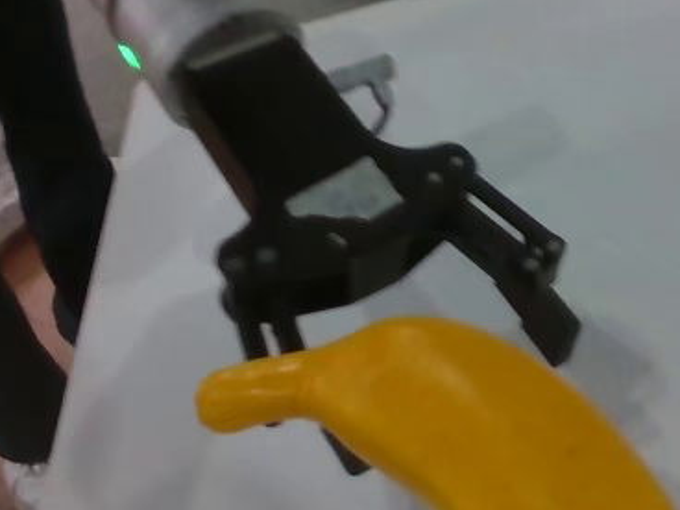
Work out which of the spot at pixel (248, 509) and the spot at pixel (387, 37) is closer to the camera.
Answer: The spot at pixel (248, 509).
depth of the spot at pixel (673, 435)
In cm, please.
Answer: 37.7 centimetres.
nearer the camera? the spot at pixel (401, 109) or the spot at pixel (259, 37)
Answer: The spot at pixel (259, 37).
